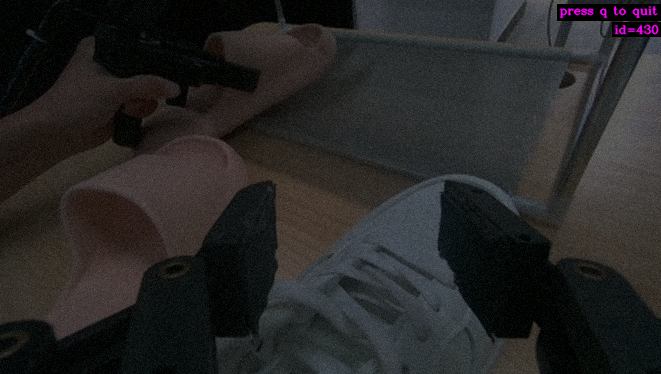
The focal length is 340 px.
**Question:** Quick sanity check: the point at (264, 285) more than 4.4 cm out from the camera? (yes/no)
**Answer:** yes

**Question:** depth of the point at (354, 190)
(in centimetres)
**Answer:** about 29.1 cm

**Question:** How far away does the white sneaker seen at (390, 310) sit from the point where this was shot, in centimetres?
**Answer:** about 12.8 cm

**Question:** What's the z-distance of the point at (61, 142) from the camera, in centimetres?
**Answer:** about 30.6 cm

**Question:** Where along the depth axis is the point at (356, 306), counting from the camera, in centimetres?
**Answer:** about 12.5 cm

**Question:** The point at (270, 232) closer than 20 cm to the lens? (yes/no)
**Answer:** yes

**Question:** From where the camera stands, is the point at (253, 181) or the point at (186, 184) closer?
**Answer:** the point at (186, 184)

